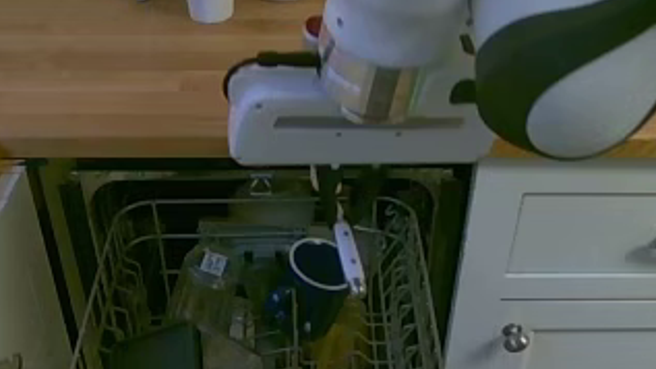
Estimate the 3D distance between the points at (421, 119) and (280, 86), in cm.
11.0
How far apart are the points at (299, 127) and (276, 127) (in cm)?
1.7
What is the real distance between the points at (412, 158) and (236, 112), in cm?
14.4
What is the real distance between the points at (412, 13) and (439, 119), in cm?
13.4
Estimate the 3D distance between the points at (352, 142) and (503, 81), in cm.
18.9
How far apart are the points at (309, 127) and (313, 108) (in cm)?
1.9
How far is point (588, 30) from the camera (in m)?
0.405
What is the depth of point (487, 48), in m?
0.450
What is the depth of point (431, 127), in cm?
60.8
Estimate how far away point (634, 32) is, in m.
0.400
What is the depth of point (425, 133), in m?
0.610
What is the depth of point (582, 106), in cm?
42.3
